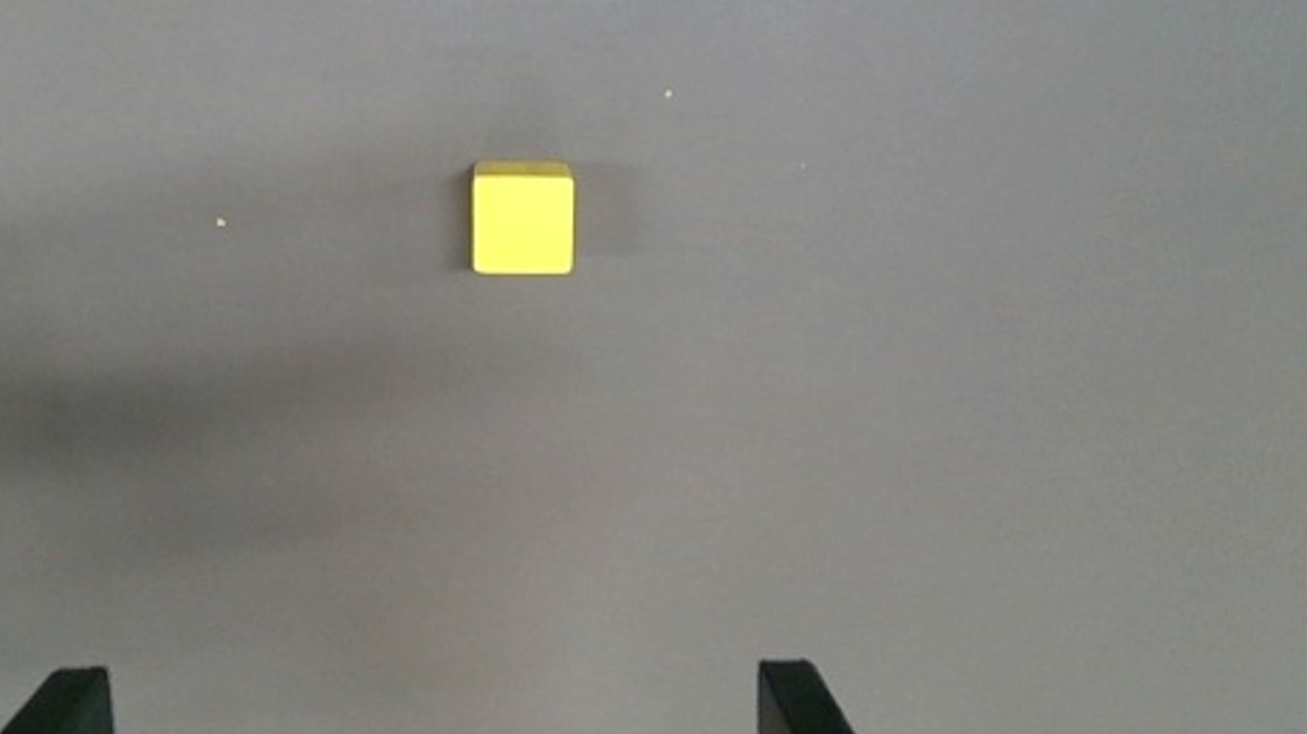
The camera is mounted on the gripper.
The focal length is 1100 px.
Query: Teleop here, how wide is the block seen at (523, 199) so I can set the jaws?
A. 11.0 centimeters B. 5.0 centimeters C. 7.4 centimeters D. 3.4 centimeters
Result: B
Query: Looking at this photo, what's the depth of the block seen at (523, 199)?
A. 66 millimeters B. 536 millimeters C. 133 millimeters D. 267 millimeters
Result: B
